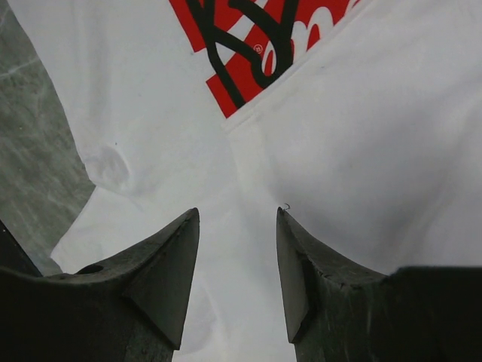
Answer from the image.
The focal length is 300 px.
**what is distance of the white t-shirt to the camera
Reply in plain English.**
That's 16.9cm.

